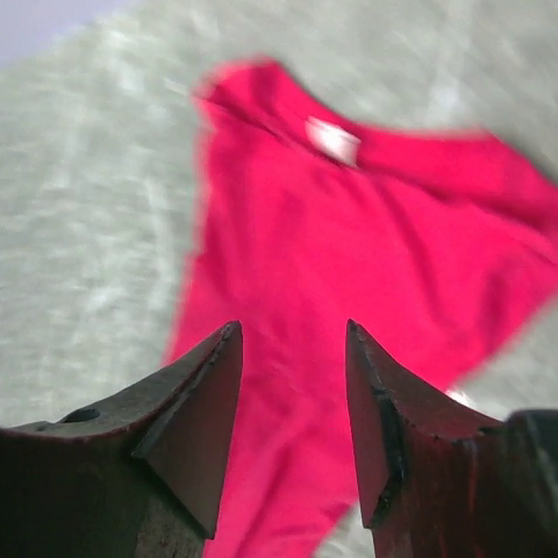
(1) Robot, is the white label @ [328, 136] under 40 cm from your finger tips?
Solution: Yes.
(2) What distance is the red cloth @ [436, 243] from the camera at?
Solution: 28.1 cm.
(3) Based on this wrist cam shot, is the red cloth @ [436, 243] left of where the TCP is now?
Solution: No.
